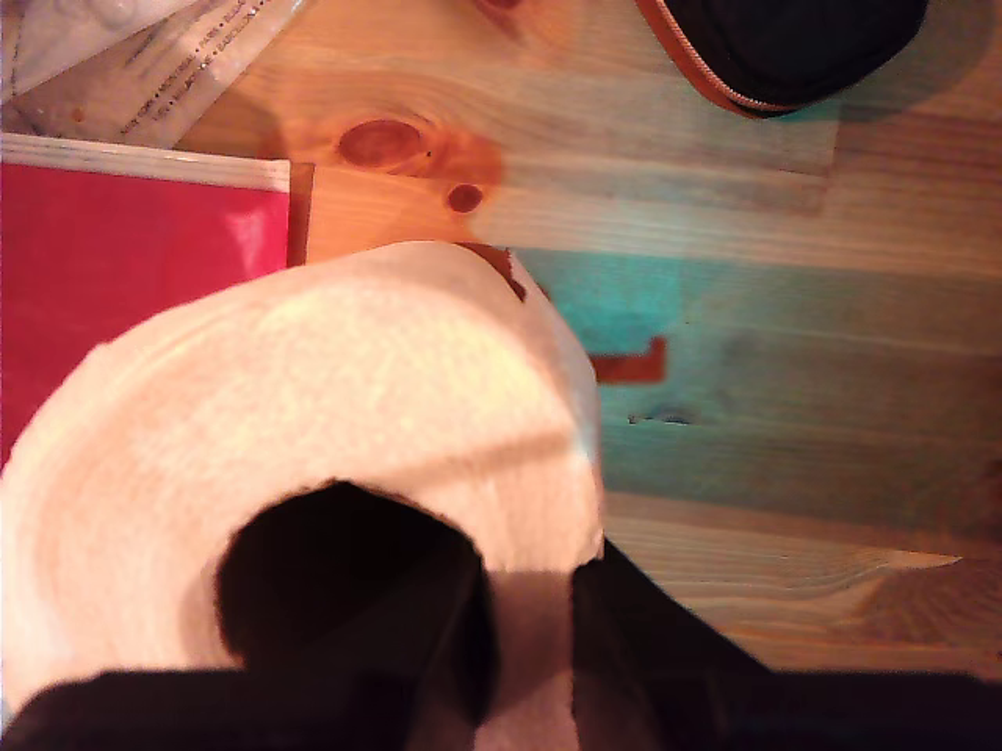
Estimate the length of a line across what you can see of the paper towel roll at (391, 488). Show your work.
Real span ≈ 8.3 cm
Opposite edges: (12, 457), (600, 506)
Span in the image = √((600 − 12)² + (506 − 457)²) = 590 px
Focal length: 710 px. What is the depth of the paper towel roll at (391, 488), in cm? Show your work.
Depth = focal length × real span ÷ span in the image = 710 × 8.3 ÷ 590 = 10.0 cm
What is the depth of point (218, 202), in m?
0.303
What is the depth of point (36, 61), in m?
0.296
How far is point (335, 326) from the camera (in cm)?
9.3
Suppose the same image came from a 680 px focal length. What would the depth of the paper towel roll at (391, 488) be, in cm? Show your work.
Depth = focal length × real span ÷ span in the image = 680 × 8.3 ÷ 590 = 9.6 cm
